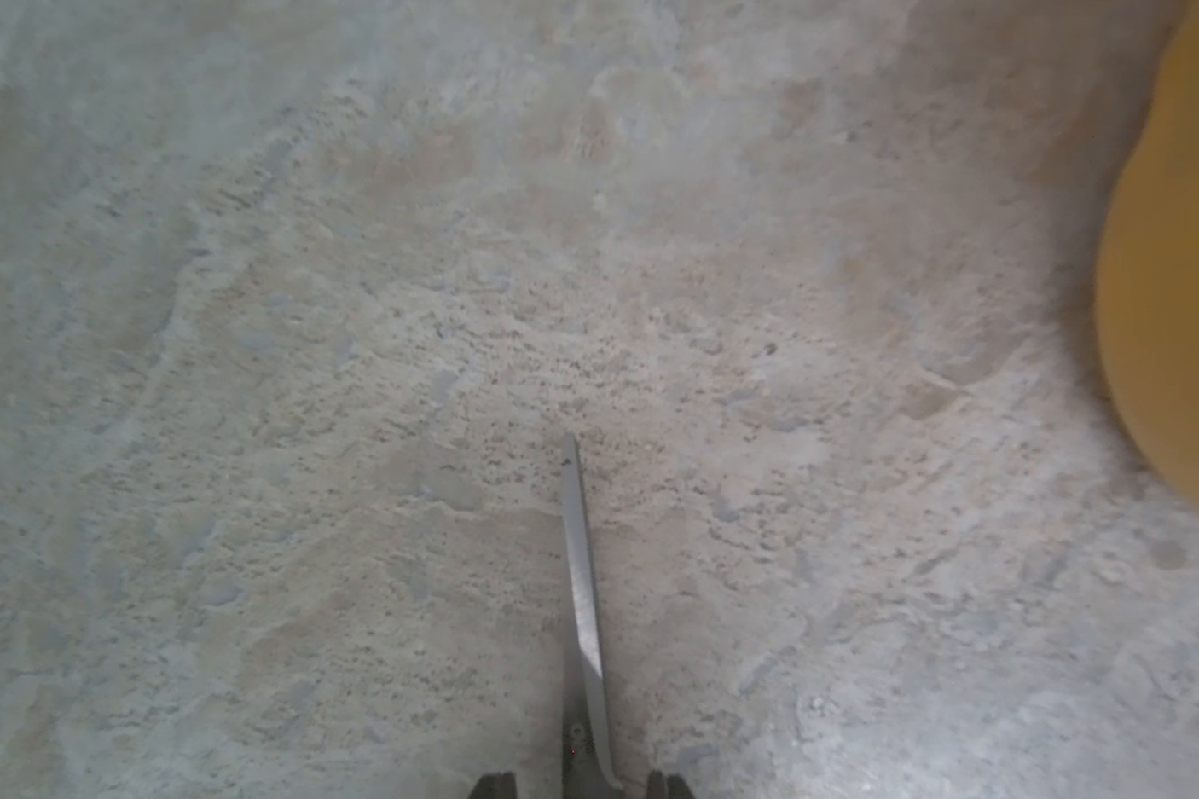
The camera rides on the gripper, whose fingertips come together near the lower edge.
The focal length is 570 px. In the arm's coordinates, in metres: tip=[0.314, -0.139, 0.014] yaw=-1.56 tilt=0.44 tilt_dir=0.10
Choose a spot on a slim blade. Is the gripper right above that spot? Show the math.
Slim blade: at (580, 607)
Going straight down, the gripper lands at: (592, 781)
Error right in the picture ≈ -0.002 m
Error up in the picture ≈ 0.026 m
Picture right, in the arm's axes = (cos(yaw), sin(yaw)) = (cos(-1.56), sin(-1.56)) = (0.011, -1.000)
Picture up, in the arm's axes = (-sin(yaw), cos(yaw)) = (1.000, 0.011)
Move = error right · picture right + error up · picture up = -0.002 · (0.011, -1.000) + 0.026 · (1.000, 0.011) = (0.026, 0.002) m
Goal = tip + move = (0.314, -0.139) + (0.026, 0.002) = (0.340, -0.137) m
Length of the move = √(0.026² + 0.002²) = 0.026 m
Lined up (within 0.02 m)? 0.026 ≥ 0.02, so no
